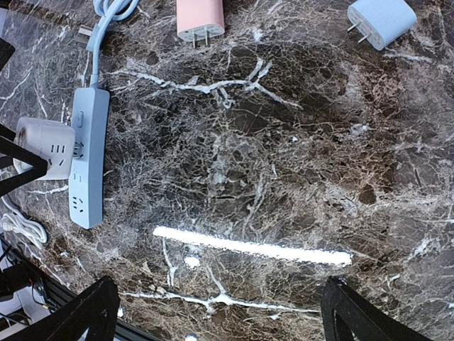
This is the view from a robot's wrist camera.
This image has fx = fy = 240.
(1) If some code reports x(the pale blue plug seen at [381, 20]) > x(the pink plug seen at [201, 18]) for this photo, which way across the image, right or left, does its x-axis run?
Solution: right
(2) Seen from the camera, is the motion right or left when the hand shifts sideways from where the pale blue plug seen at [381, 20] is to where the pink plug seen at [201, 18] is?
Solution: left
